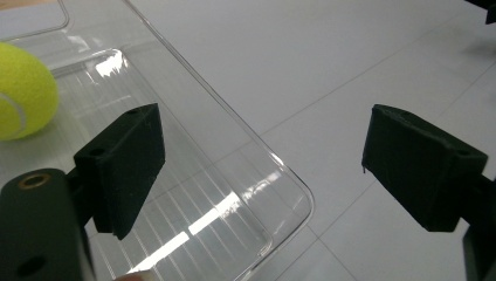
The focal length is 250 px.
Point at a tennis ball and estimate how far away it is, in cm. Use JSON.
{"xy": [28, 84], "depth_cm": 16.2}
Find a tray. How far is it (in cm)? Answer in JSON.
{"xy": [228, 207], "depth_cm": 18.1}
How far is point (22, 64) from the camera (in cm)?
16.1
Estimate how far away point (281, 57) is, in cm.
29.8
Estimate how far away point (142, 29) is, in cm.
29.7
